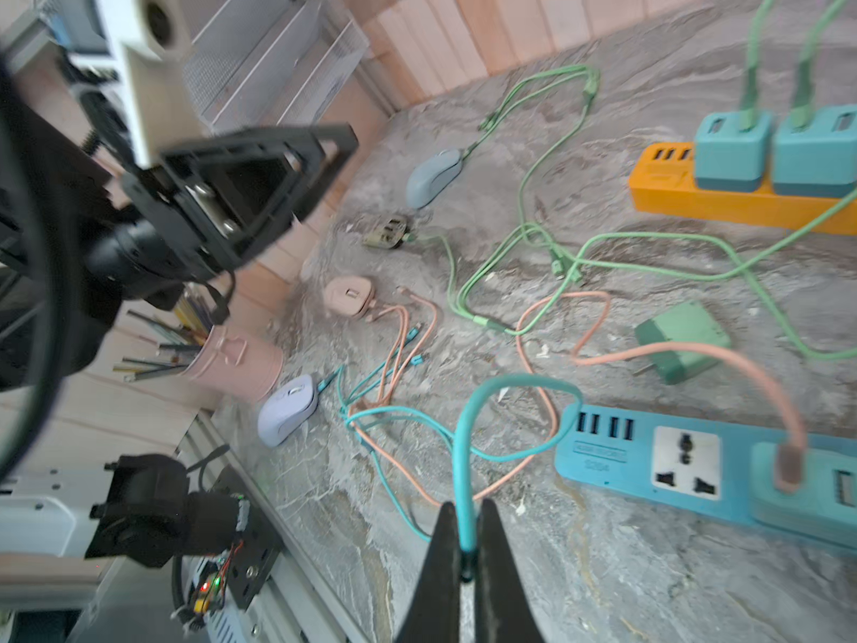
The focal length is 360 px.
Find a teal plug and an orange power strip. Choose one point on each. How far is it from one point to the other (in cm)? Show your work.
Teal plug: pixel (839, 510), depth ≈ 15.7 cm
Orange power strip: pixel (663, 188), depth ≈ 30.3 cm
Difference across the image ≈ 18.0 cm
Depth difference = 30.3 - 15.7 = 14.6 cm
Total distance = √(difference across the image² + depth difference²) = √(18.0² + 14.6²) = 23.2 cm
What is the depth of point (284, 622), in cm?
36.1
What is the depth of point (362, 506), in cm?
37.0
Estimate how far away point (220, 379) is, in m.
0.527
